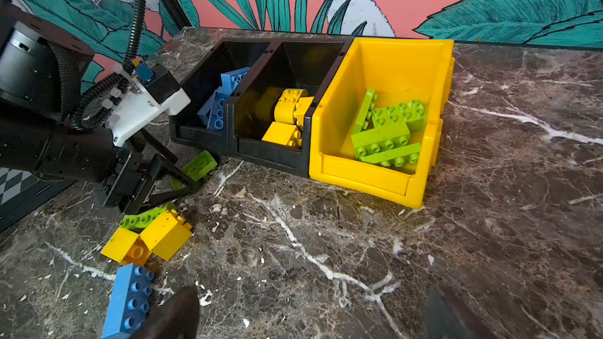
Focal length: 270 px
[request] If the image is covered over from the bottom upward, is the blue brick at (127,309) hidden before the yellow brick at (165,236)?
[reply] yes
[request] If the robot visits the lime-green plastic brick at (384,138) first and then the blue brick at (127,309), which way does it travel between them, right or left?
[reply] left
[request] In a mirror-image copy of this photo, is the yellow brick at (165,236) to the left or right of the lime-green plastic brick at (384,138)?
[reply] right
